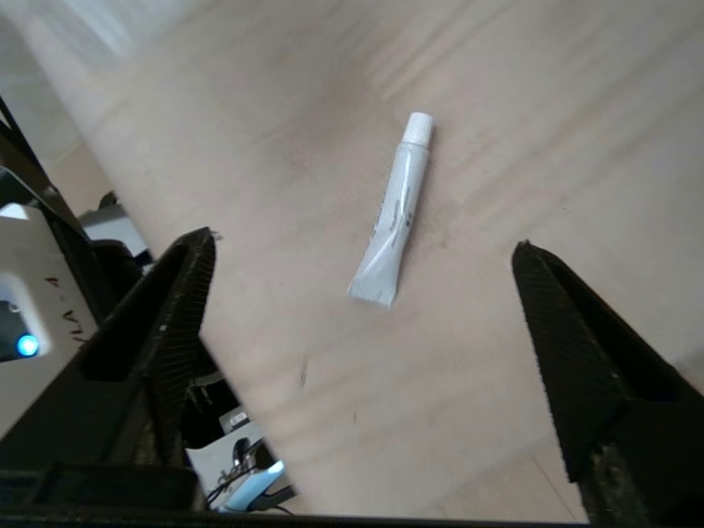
I need to know: is point [51, 236] nearer the camera than point [421, 208] is? (yes/no)
Answer: No
I need to know: is point [2, 266] nearer the camera than point [369, 259] is? (yes/no)
Answer: No
How far into the scene is point [446, 50], counting from the camera? I need it in cm.
Answer: The camera is 19.3 centimetres from point [446, 50].
Compute the depth of point [496, 410] in camera coordinates. I need it in cm.
Answer: The depth is 18.3 centimetres.
